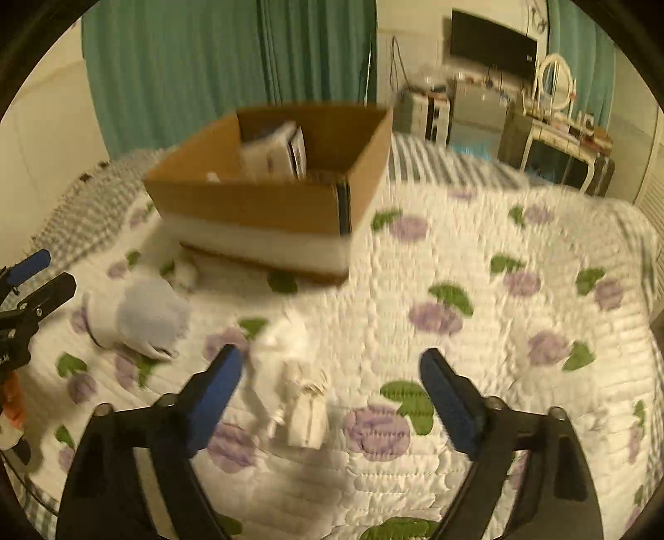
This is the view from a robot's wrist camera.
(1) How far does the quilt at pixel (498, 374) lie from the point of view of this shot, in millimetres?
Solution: 167 millimetres
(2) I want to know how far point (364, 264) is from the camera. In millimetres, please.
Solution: 259 millimetres
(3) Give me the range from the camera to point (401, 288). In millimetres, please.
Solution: 237 millimetres
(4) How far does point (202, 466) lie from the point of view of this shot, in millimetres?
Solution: 135 millimetres
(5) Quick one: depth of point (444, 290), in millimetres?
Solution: 230 millimetres
